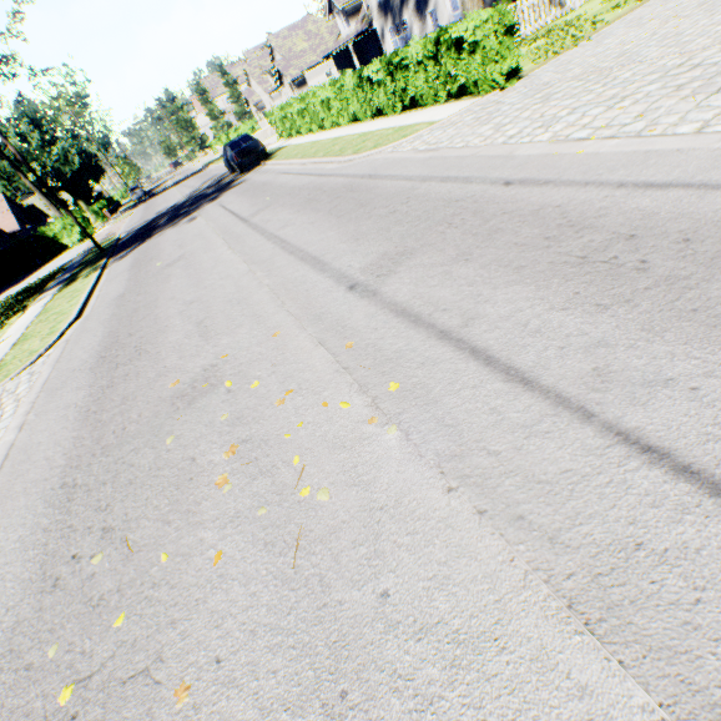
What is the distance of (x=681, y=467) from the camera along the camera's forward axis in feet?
6.43

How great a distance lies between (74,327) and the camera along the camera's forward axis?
1038 cm

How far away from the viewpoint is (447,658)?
1.81m

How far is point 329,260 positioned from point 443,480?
14.9 ft

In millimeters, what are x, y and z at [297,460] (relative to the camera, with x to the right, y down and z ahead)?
(-494, 789, 3174)

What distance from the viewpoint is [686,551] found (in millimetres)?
1714

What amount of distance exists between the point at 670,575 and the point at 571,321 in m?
1.83

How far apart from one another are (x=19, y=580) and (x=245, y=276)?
5332 mm

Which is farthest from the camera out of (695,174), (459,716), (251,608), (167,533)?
(695,174)

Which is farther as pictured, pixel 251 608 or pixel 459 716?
pixel 251 608

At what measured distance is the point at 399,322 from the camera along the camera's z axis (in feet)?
13.3

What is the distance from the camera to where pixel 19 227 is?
146ft

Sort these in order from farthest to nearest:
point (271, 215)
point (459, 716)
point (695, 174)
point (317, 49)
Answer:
point (317, 49)
point (271, 215)
point (695, 174)
point (459, 716)

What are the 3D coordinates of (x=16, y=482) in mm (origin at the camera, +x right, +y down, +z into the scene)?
(-4215, 1489, 5025)

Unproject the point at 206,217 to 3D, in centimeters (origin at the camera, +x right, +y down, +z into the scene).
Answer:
(-592, -551, 1542)

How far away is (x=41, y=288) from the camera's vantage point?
806 inches

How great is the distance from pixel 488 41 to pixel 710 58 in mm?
5435

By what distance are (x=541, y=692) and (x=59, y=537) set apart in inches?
163

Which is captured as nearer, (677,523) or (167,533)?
(677,523)

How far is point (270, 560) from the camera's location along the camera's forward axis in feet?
8.51

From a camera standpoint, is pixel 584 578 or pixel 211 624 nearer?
pixel 584 578

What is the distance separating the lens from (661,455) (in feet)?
6.69

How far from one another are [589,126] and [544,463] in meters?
5.77
